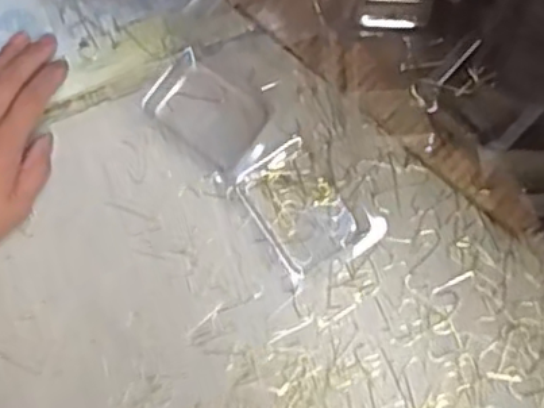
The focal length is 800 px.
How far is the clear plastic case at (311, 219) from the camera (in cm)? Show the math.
Endpoints: (260, 144), (336, 260)
Actual span ≈ 9.2 cm
Apparent span = √((336 - 260)² + (260 - 144)²) = 139 px
Distance from the camera = focal length × actual span / apparent span = 800 × 9.2 / 139 = 52.9 cm
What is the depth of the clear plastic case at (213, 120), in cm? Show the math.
Endpoints: (162, 74), (253, 147)
Actual span ≈ 7.9 cm
Apparent span = √((253 - 162)² + (147 - 74)²) = 117 px
Distance from the camera = focal length × actual span / apparent span = 800 × 7.9 / 117 = 54.0 cm
